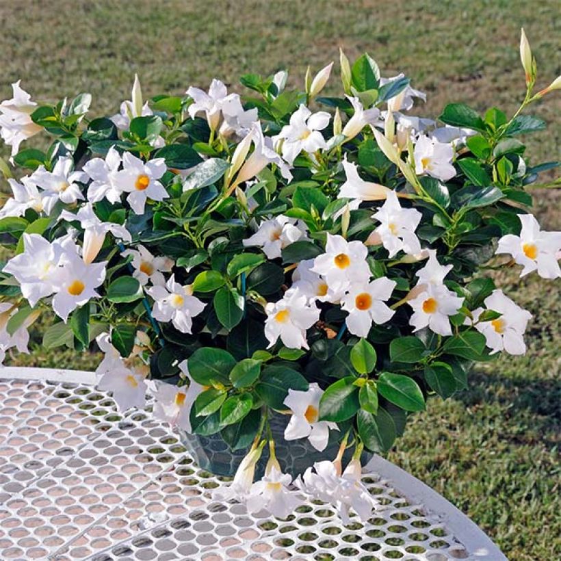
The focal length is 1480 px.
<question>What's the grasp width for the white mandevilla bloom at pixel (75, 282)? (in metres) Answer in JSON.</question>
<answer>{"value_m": 0.075}</answer>
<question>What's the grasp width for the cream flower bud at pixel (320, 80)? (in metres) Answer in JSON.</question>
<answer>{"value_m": 0.019}</answer>
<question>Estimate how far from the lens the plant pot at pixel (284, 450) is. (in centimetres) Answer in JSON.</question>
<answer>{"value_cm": 207.6}</answer>
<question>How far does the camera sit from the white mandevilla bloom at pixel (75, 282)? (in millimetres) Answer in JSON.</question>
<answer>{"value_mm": 1837}</answer>
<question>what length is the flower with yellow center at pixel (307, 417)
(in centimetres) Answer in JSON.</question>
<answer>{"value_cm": 7.9}</answer>
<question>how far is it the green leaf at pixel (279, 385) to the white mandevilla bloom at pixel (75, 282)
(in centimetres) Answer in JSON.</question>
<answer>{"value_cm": 28.8}</answer>
